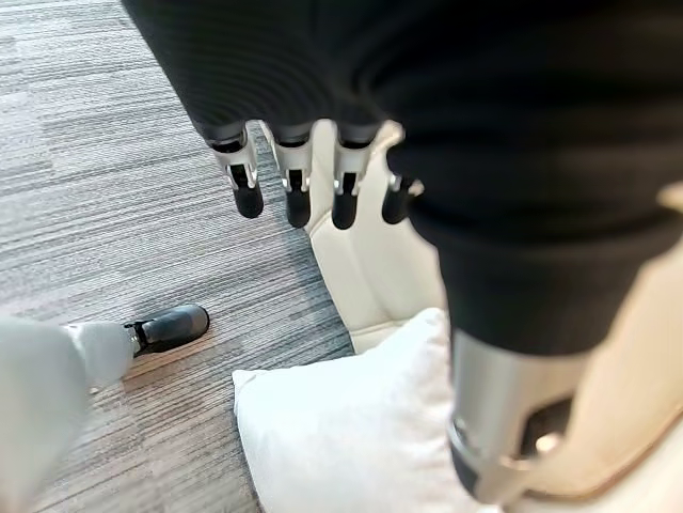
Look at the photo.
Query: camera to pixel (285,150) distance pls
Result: 13.4 centimeters.
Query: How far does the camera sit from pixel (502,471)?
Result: 7.9 centimeters.
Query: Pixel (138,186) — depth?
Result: 61.1 centimeters.
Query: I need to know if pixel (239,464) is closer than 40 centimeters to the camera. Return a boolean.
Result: False
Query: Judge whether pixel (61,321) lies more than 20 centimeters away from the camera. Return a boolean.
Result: True
